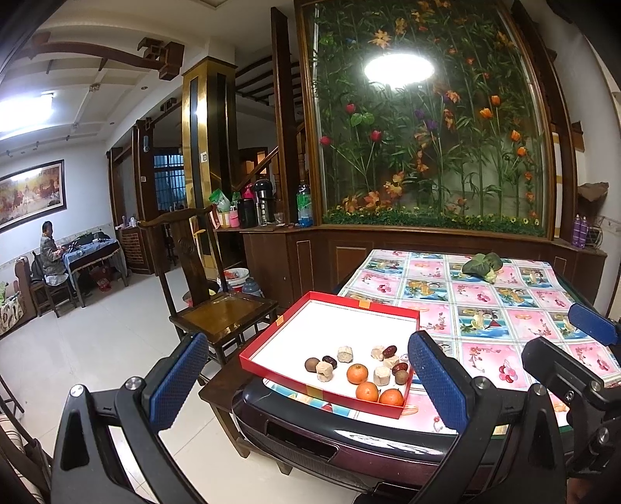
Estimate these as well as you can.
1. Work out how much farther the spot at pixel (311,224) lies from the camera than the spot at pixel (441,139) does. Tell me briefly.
Approximately 1.7 ft.
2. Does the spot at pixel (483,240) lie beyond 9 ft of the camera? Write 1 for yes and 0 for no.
0
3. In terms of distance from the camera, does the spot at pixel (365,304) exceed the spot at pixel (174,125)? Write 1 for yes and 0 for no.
0
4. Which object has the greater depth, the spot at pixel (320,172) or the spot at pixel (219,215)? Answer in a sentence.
The spot at pixel (219,215) is further away.
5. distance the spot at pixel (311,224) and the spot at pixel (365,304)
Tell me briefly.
Somewhere around 4.3 ft.
